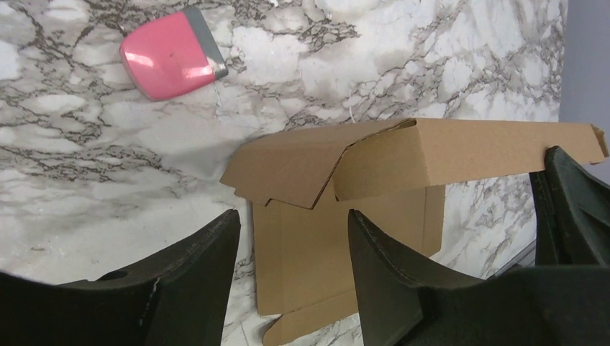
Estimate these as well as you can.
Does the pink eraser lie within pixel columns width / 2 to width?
no
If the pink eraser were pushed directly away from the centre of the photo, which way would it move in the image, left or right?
left
